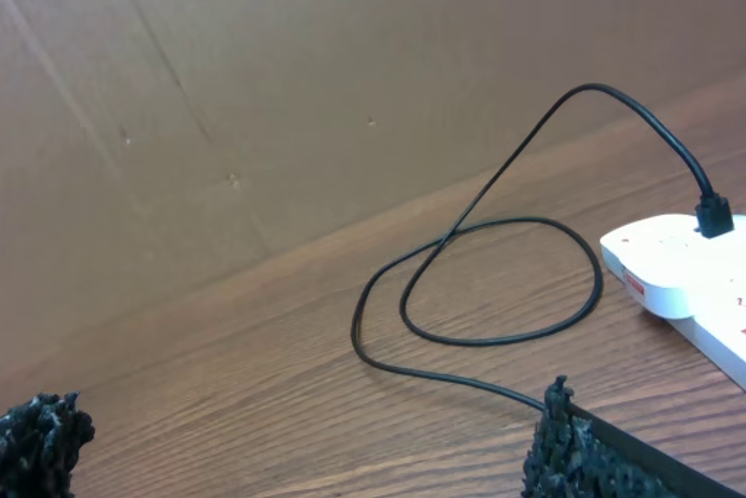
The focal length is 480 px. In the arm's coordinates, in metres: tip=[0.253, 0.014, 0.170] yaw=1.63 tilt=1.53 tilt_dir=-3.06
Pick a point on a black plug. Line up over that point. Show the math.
Black plug: pixel (714, 213)
Where the gripper would land: below the picture
Gap right in the picture: about 0.187 m
Gap up in the picture: about 0.167 m
Picture right, in the arm's axes = (cos(yaw), sin(yaw)) = (cos(1.63), sin(1.63)) = (-0.059, 0.998)
Picture up, in the arm's axes = (-sin(yaw), cos(yaw)) = (-0.998, -0.059)
Move = gap right * picture right + gap up * picture up = 0.187 * (-0.059, 0.998) + 0.167 * (-0.998, -0.059) = (-0.178, 0.177) m
Target = tip + move = (0.253, 0.014) + (-0.178, 0.177) = (0.075, 0.191) m
Distance to move = sqrt((-0.178)^2 + 0.177^2) = 0.251 m
Lined up before the move (within 0.02 m)? 0.251 >= 0.02, so no
